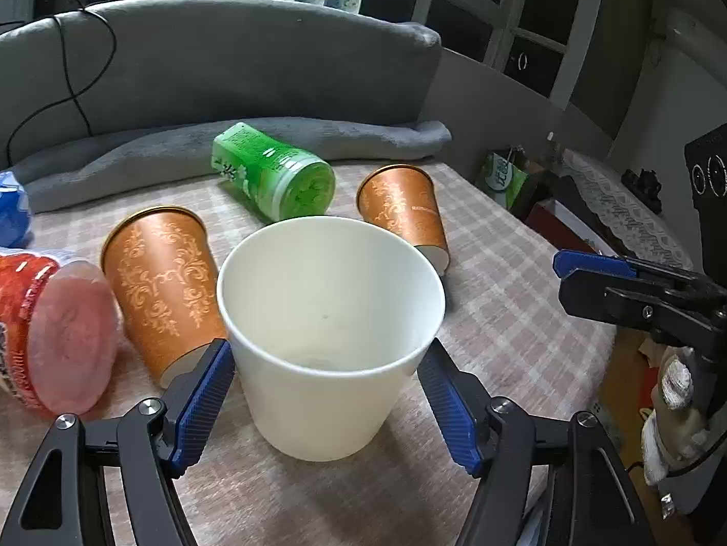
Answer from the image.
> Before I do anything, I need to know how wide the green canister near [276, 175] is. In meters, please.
The real width of the green canister near [276, 175] is roughly 0.061 meters.
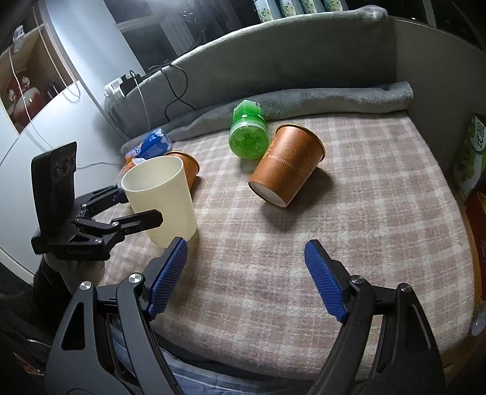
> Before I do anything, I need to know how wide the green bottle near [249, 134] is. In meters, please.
The real width of the green bottle near [249, 134] is roughly 0.061 meters.
